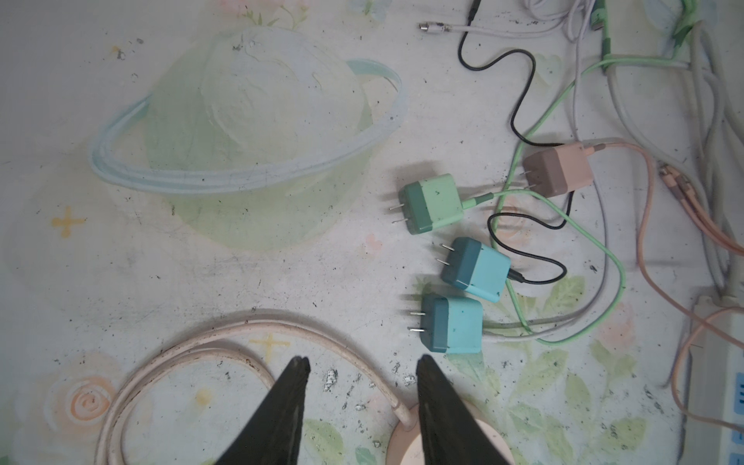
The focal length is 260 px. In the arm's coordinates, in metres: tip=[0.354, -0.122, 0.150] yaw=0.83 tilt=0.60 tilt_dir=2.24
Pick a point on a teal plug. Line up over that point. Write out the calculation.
Teal plug: at (476, 267)
Going straight down, the gripper lands at: (343, 307)
Error right in the picture ≈ 0.111 m
Error up in the picture ≈ 0.033 m
Picture right, in the arm's axes = (cos(yaw), sin(yaw)) = (cos(0.83), sin(0.83)) = (0.675, 0.738)
Picture up, in the arm's axes = (-sin(yaw), cos(yaw)) = (-0.738, 0.675)
Move = error right * picture right + error up * picture up = 0.111 * (0.675, 0.738) + 0.033 * (-0.738, 0.675) = (0.051, 0.104) m
Goal = tip + move = (0.354, -0.122) + (0.051, 0.104) = (0.405, -0.018) m
Distance to move = sqrt(0.051^2 + 0.104^2) = 0.116 m
Lined up already (within 0.02 m)? 0.116 >= 0.02, so no
